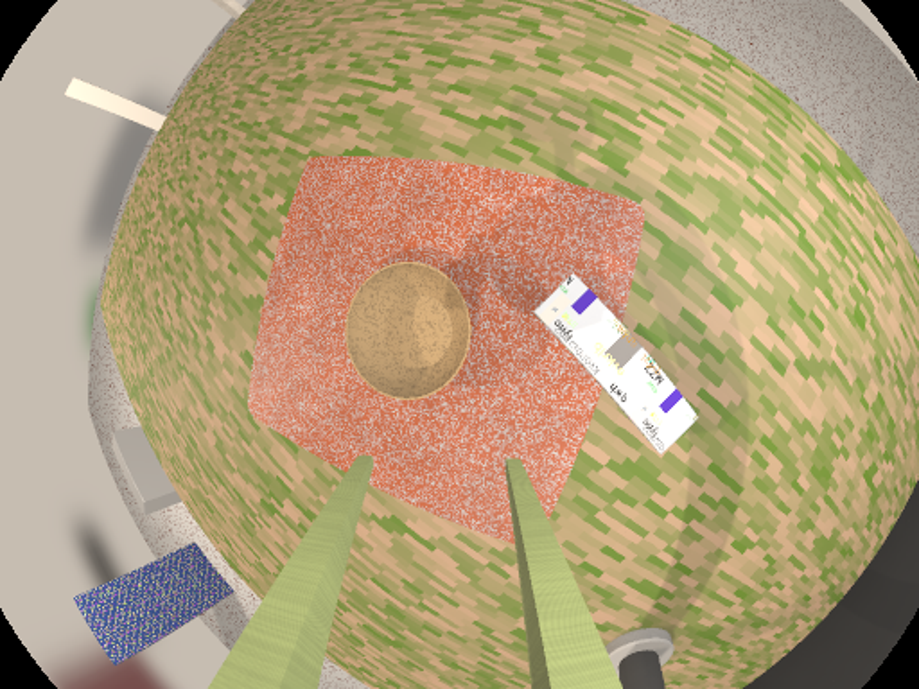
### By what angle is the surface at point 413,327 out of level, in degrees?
0

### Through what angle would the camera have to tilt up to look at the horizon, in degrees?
75

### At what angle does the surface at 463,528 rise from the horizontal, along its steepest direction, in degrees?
1

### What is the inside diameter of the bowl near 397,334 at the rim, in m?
0.110

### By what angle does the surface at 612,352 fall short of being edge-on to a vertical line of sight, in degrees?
90

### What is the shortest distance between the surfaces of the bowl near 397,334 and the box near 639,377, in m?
0.048

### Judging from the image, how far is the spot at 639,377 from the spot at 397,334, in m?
0.207

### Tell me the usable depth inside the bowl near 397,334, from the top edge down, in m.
0.030

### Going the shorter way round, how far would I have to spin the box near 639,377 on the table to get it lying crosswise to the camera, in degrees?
46

